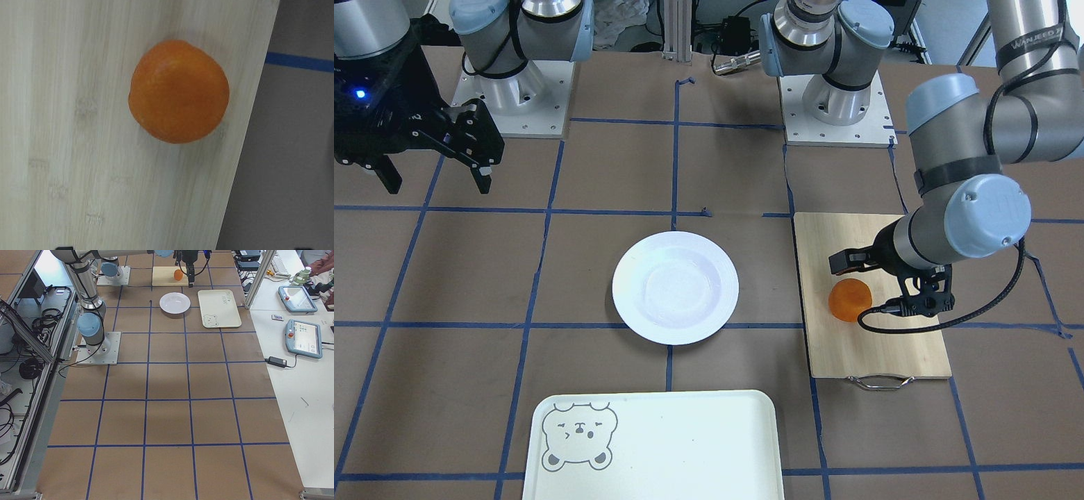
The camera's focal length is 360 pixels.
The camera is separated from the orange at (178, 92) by 23.7 cm.
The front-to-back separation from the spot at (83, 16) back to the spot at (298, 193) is 7.2 cm.
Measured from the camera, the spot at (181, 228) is 34.9 cm away.
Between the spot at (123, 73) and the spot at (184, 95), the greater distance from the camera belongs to the spot at (123, 73).
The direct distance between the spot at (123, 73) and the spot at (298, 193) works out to 20.4 cm.
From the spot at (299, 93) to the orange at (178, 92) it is 13.2 cm.
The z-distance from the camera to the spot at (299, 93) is 31.6 cm.
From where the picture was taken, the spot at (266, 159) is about 33.7 cm away.
